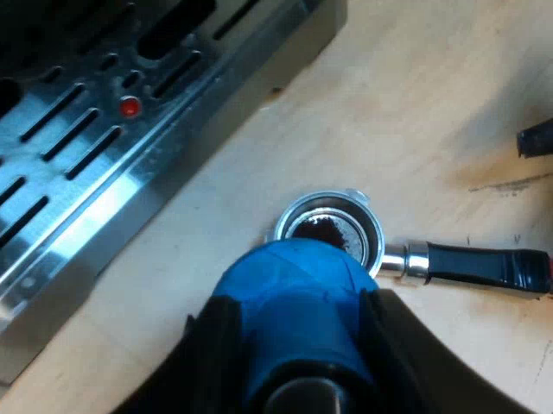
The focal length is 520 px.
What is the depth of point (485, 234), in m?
0.334
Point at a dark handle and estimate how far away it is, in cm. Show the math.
Pixel: (511, 269)
Opposite edges: (487, 284), (491, 250)
Span in pixels = √((491 − 487)² + (284 − 250)²) = 34 px
Physical span ≈ 2.0 cm
Depth = focal length × physical span / span in pixels = 520 × 2.0 / 34 = 30.6 cm
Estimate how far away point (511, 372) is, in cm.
30.8
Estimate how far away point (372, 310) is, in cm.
10.5
